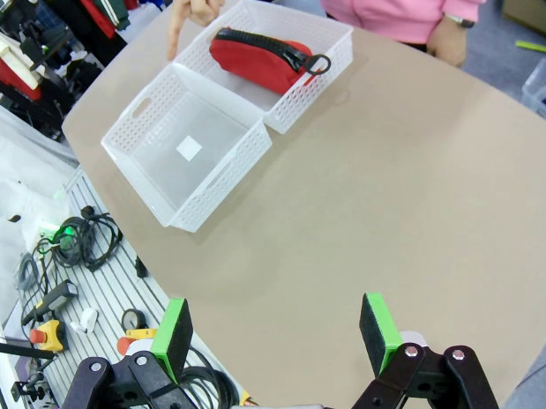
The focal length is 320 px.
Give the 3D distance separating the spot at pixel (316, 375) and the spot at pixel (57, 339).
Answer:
~0.707 m
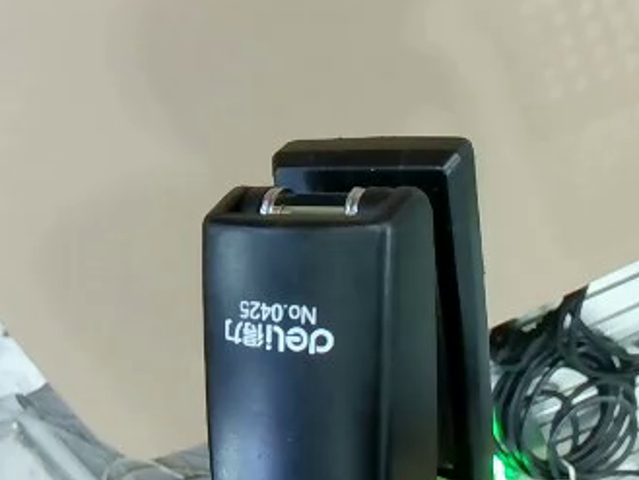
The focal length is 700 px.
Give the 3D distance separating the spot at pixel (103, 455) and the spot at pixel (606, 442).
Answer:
~1.348 m
